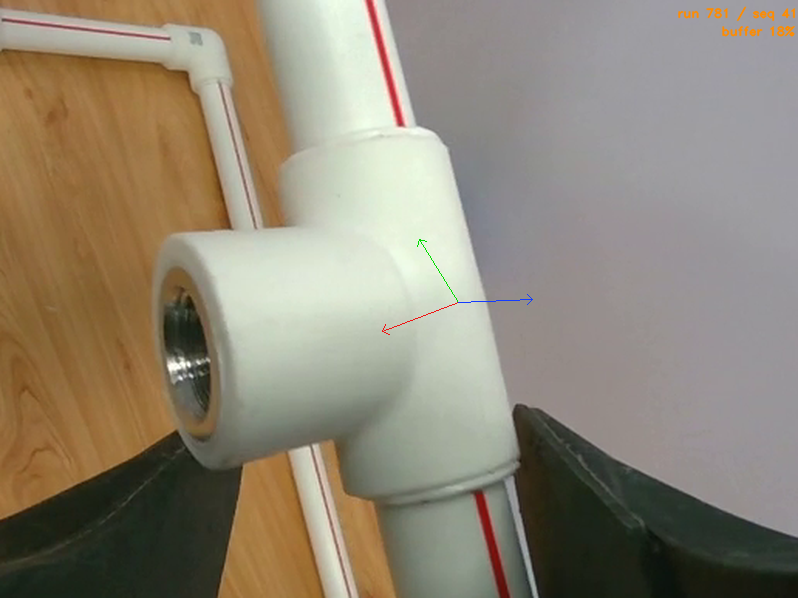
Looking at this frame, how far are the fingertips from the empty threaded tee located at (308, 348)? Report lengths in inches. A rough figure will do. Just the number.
2
